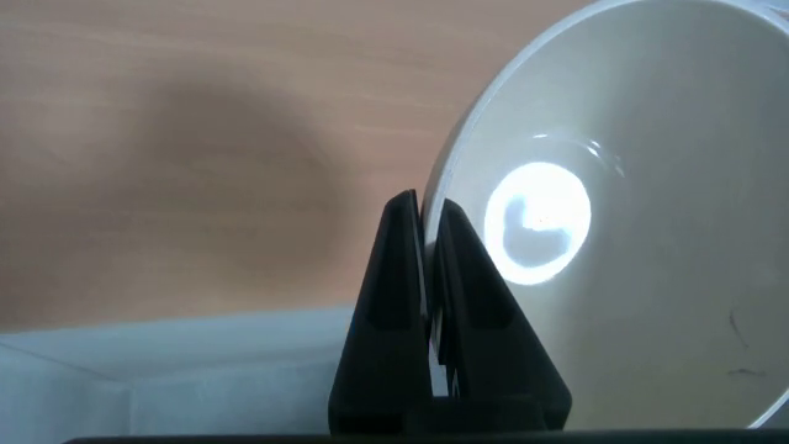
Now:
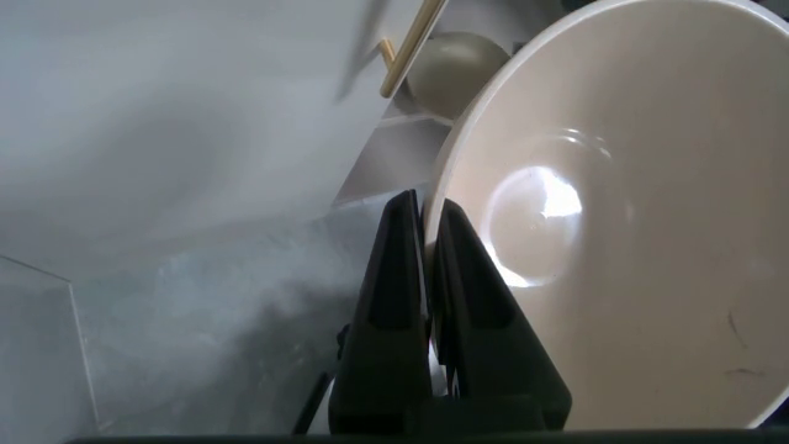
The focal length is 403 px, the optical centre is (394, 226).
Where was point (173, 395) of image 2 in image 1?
out of view
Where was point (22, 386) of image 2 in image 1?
out of view
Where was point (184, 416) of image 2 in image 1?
out of view
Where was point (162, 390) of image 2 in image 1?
out of view
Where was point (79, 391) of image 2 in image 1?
out of view
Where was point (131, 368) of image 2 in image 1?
out of view
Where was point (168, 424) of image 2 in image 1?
out of view
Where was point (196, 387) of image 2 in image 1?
out of view
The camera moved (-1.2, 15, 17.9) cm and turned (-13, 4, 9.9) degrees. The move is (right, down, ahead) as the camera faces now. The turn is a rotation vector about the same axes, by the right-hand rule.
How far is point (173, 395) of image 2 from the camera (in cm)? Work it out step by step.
In image 1: out of view, so can't triangulate
Depth by eye: about 68.9 cm
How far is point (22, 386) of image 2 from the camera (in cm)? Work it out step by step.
In image 1: out of view, so can't triangulate
Depth by eye: about 48.8 cm
